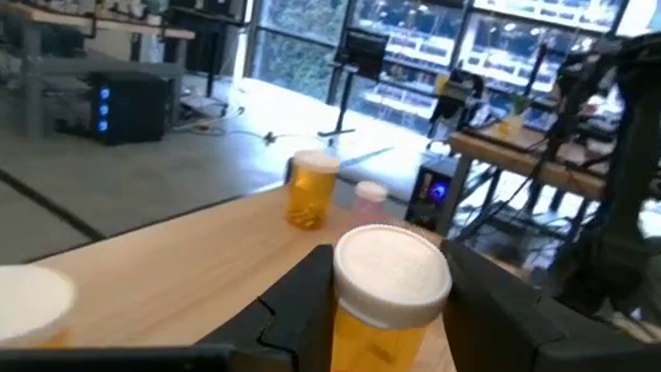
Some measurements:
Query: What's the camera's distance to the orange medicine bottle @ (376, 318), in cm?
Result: 8.6
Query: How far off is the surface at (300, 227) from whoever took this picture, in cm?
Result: 40.6
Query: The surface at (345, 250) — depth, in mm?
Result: 93
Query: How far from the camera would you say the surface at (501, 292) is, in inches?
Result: 3.0
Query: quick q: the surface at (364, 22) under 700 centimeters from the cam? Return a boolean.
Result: true
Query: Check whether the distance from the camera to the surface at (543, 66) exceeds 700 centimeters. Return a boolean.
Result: false
